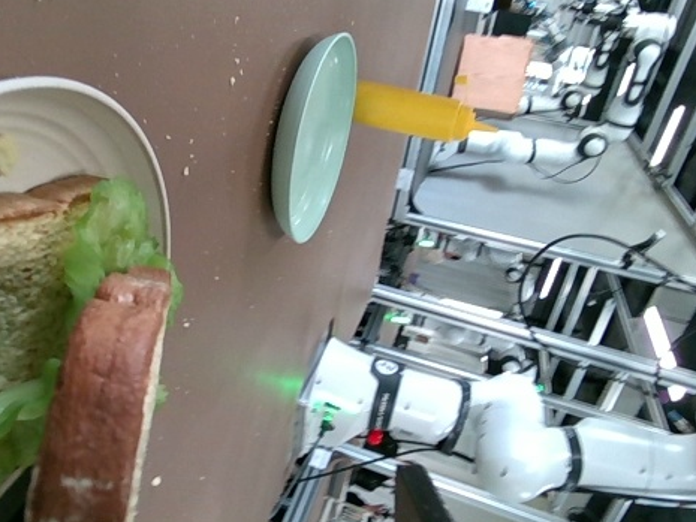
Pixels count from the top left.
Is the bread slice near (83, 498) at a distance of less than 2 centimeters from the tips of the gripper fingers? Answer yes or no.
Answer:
No
